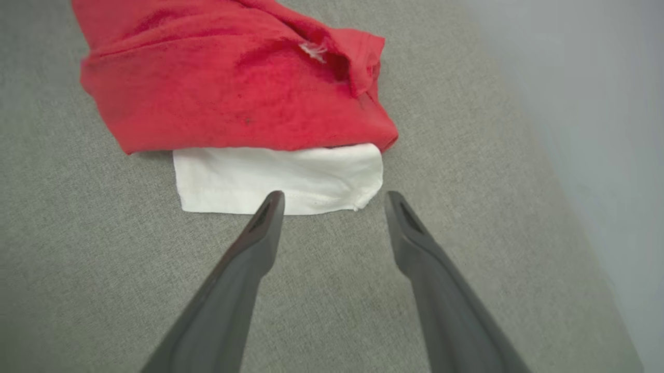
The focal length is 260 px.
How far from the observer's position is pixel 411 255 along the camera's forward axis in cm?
8.1

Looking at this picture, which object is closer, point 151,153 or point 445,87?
point 151,153

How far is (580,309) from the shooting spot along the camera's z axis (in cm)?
23.7

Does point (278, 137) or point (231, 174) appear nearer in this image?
point (278, 137)

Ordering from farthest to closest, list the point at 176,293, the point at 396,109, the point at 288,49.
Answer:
the point at 396,109 > the point at 176,293 > the point at 288,49

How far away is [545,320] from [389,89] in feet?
0.833

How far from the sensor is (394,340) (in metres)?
0.185

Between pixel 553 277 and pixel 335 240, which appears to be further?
pixel 553 277

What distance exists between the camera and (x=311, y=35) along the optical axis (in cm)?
13.6

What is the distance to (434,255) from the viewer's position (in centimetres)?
7.5

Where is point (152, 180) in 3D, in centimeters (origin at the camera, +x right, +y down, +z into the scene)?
(-12.2, -0.3, 17.0)

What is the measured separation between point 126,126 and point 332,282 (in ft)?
0.541

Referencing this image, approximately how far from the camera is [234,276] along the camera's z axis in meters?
0.069

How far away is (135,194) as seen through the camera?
0.167m

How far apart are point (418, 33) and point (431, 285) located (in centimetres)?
24.9

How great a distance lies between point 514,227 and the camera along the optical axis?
228 millimetres

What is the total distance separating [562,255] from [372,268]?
208 millimetres

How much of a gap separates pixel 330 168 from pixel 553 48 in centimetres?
41.3

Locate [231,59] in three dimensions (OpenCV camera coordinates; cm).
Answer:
(-4.9, -6.1, 12.3)

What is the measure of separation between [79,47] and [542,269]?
1.400 feet

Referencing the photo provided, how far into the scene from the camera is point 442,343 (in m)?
0.061

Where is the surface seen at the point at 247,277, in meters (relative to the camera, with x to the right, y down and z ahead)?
(-0.024, 0.027, 0.073)

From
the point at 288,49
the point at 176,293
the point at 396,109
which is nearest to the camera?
the point at 288,49
